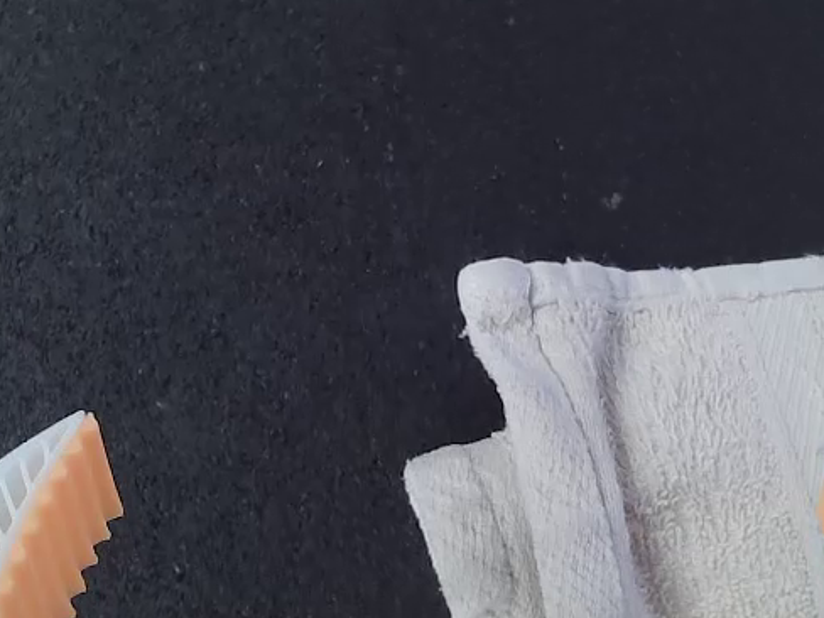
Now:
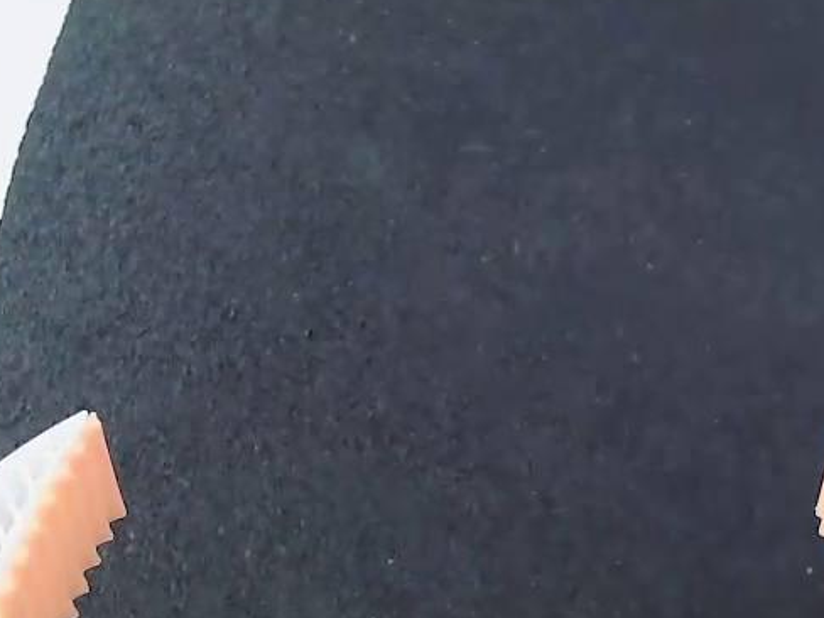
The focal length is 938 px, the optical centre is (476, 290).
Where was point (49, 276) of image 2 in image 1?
out of view
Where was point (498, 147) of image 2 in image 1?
out of view
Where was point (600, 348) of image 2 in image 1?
[160, 72]
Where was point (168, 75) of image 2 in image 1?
out of view
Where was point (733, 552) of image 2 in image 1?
[367, 291]
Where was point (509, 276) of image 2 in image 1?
[56, 23]
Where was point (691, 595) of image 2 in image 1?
[318, 359]
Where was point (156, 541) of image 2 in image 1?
out of view
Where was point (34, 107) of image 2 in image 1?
out of view
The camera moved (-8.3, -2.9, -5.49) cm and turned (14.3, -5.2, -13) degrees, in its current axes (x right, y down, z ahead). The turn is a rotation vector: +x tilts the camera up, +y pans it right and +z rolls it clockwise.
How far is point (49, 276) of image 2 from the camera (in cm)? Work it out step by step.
Match in image 1: out of view, so can't triangulate
Depth ≈ 26.3 cm
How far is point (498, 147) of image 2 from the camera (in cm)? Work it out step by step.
Match in image 1: out of view, so can't triangulate
Depth ≈ 29.5 cm
